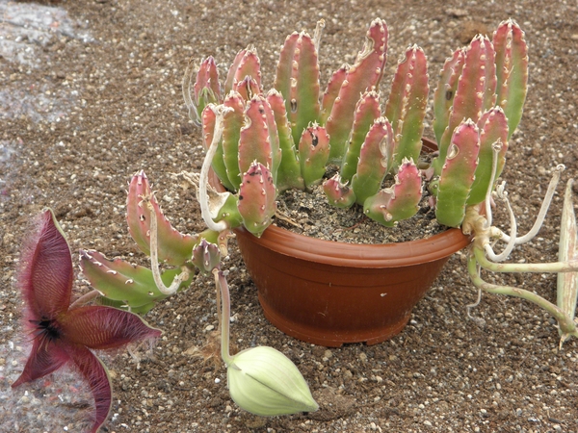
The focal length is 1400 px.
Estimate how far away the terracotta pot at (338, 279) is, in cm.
104.1
